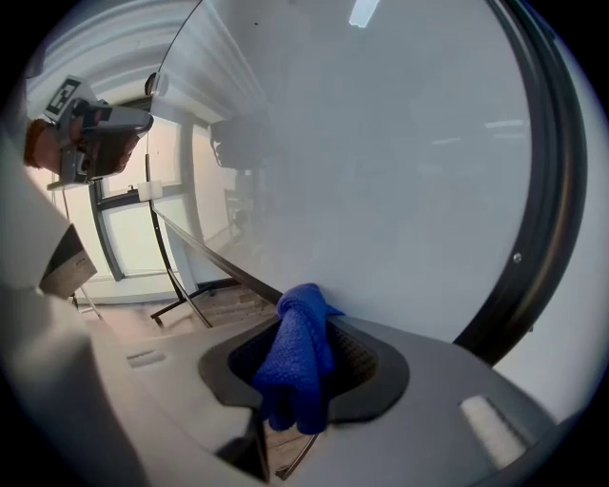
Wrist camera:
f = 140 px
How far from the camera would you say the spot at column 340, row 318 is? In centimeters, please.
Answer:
9.2 cm
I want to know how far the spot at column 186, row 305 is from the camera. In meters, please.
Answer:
0.959 m
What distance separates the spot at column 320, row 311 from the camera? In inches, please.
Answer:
3.6 in
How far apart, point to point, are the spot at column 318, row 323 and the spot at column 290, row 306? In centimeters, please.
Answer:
2.1 cm
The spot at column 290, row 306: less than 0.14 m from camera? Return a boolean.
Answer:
True
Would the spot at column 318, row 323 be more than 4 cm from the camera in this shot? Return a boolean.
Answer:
True
